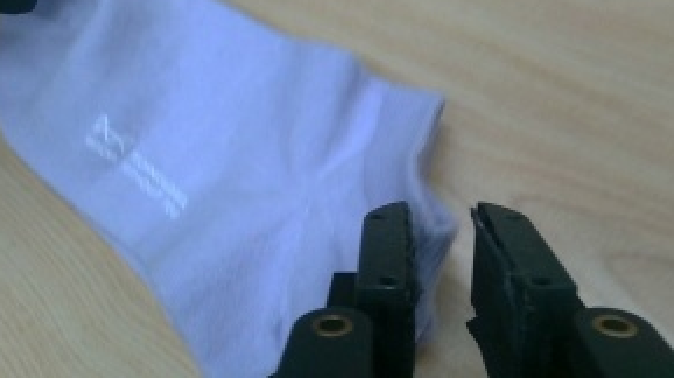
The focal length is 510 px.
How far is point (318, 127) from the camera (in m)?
0.131
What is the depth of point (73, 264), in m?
0.152
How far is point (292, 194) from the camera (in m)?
0.123
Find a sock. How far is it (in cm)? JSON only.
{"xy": [206, 178], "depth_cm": 13.9}
